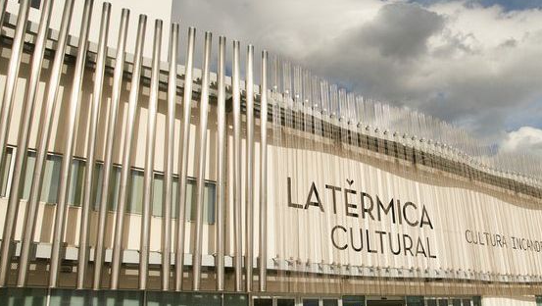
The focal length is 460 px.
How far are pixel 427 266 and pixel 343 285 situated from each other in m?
5.34

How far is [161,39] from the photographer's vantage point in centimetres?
1589

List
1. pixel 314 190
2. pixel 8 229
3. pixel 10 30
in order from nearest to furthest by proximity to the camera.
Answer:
pixel 8 229, pixel 10 30, pixel 314 190

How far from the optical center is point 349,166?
19287mm

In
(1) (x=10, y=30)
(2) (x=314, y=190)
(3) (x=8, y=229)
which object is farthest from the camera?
(2) (x=314, y=190)

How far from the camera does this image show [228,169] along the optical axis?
16.0 metres

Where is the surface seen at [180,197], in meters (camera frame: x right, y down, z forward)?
(-2.62, 1.37, 14.12)

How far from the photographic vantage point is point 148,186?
13817 mm

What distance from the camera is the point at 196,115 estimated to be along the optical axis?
1639 centimetres

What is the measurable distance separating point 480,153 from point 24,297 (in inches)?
898

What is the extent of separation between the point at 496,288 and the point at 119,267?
65.0 feet

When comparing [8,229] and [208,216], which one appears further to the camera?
[208,216]

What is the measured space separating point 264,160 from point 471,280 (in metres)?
13.3

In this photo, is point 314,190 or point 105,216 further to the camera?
point 314,190

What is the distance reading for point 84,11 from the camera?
14.9 meters

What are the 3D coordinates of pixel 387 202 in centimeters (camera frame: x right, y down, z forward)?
(527, 223, 2000)

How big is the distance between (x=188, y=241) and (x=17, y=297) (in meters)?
4.74

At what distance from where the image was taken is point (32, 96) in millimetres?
13014

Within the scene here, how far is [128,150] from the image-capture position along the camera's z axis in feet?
46.0

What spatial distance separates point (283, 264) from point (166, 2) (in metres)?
12.8

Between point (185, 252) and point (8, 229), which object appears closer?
point (8, 229)

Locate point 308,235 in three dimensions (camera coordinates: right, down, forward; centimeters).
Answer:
(145, 313, 1705)

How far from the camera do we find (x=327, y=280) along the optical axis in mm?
17008
